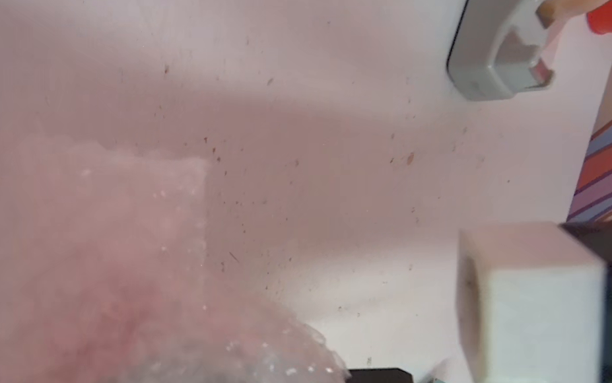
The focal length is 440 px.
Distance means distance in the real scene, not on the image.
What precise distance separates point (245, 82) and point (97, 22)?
0.070 metres

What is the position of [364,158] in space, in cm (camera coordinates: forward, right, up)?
(27.6, 2.9, 1.6)

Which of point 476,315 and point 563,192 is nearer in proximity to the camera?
point 476,315

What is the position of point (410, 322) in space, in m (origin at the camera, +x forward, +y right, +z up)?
(0.356, 0.074, -0.093)

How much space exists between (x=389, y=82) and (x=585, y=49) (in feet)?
0.916

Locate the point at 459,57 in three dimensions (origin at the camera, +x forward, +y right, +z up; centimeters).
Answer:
(31.7, 8.6, 7.4)

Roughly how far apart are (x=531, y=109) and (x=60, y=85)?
0.381 m

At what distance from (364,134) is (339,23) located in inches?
2.33

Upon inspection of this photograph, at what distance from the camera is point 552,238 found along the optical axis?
0.121 metres

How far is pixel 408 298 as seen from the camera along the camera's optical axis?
13.65 inches

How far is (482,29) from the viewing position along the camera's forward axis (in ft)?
1.026

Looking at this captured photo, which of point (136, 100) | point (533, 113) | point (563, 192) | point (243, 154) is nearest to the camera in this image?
point (136, 100)

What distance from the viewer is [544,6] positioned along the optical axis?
31.7cm

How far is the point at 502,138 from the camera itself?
398 millimetres

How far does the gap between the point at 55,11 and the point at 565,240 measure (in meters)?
0.153

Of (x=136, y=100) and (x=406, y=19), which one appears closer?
(x=136, y=100)

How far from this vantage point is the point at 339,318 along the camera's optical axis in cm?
28.9

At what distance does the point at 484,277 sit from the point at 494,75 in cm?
23.4

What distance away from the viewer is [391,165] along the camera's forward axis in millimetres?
298

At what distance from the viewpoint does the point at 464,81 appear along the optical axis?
1.071 ft

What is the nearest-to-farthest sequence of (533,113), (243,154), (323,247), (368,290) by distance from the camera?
(243,154), (323,247), (368,290), (533,113)

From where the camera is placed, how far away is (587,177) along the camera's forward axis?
1.963 ft

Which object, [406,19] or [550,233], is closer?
[550,233]
